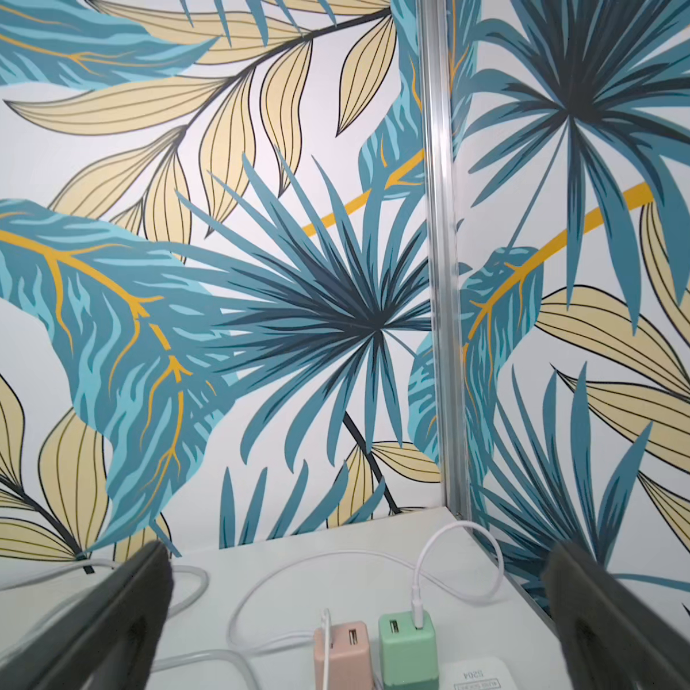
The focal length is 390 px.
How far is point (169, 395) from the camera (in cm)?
54.1
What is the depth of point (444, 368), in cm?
60.5
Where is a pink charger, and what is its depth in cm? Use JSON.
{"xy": [344, 655], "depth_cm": 27.3}
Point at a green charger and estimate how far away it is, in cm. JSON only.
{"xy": [407, 647], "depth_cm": 28.1}
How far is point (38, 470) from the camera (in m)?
0.507
